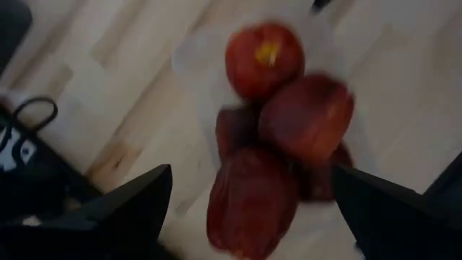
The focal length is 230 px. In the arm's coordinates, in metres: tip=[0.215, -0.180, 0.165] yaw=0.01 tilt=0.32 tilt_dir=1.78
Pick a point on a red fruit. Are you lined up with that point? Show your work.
Red fruit: at (265, 56)
Going straight down, the gripper lands at: (252, 151)
Error right in the picture ≈ 0.011 m
Error up in the picture ≈ 0.080 m
Picture right, in the arm's axes = (cos(yaw), sin(yaw)) = (cos(0.01), sin(0.01)) = (1.000, 0.010)
Picture up, in the arm's axes = (-sin(yaw), cos(yaw)) = (-0.010, 1.000)
Move = error right × picture right + error up × picture up = 0.011 × (1.000, 0.010) + 0.080 × (-0.010, 1.000) = (0.010, 0.080) m
New position = tip + move = (0.215, -0.180) + (0.010, 0.080) = (0.225, -0.100) m
Length of the move = √(0.010² + 0.080²) = 0.081 m
Lined up (within 0.02 m)? 0.081 ≥ 0.02, so no
